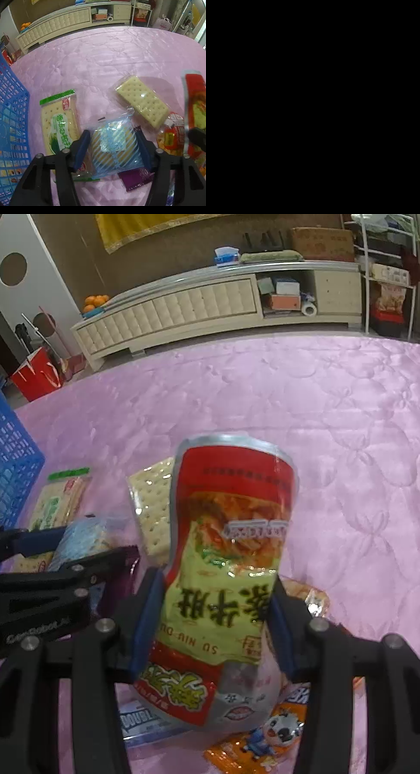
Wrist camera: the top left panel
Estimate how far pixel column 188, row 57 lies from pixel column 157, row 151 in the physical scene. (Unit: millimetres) 258 millimetres
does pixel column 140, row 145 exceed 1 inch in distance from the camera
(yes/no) yes
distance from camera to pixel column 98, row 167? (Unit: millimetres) 88 millimetres
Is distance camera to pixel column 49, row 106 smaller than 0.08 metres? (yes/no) no
